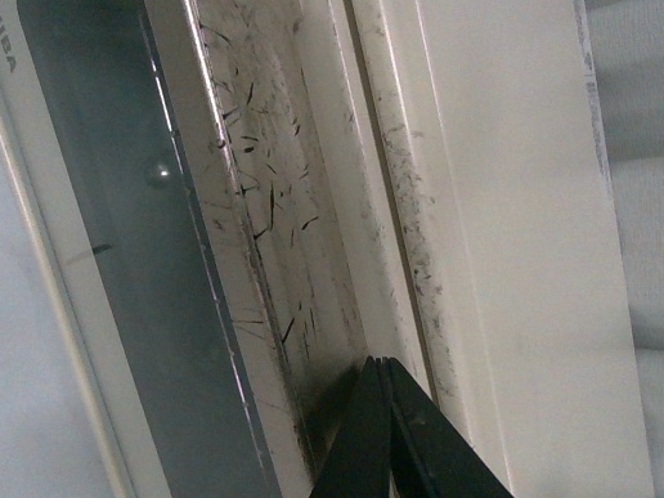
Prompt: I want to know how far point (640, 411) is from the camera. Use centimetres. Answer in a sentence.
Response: I'd say 27.3 cm.

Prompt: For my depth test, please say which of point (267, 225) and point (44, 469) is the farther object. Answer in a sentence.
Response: The more distant is point (44, 469).

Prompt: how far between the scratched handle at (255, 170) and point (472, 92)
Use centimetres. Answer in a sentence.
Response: That's roughly 6.0 cm.

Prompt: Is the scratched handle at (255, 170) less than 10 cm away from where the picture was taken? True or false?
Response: True

